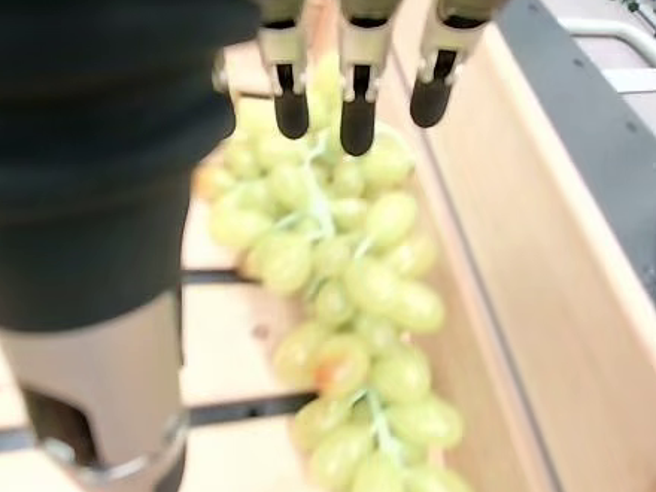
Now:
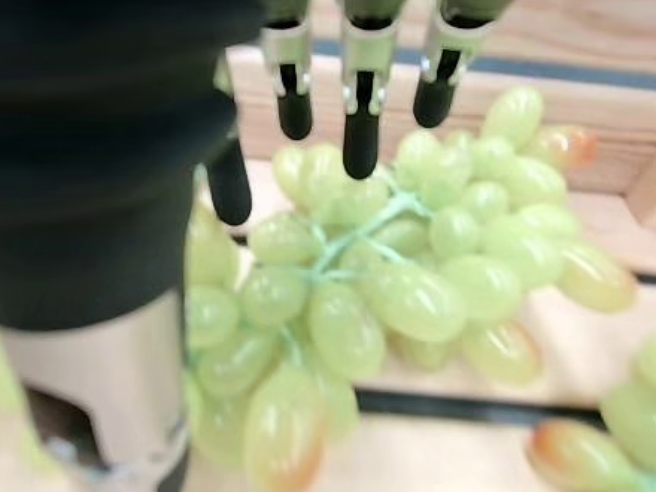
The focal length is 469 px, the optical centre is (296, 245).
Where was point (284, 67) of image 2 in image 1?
on the gripper
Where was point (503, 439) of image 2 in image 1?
hidden
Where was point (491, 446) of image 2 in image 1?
hidden
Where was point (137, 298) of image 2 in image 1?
on the gripper
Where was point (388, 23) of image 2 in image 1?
on the gripper
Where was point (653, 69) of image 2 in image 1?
out of view
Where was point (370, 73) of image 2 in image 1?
on the gripper
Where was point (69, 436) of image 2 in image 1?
on the gripper
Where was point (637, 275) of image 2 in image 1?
hidden
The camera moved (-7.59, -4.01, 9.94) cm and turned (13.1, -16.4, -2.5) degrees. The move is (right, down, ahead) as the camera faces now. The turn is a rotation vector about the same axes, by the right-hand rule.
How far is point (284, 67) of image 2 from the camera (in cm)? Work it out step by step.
Same point in image 1: it moves with the camera, so can't triangulate
Estimated depth ≈ 14.1 cm
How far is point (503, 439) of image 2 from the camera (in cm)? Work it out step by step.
Same point in image 1: hidden, so can't triangulate
Estimated depth ≈ 18.5 cm
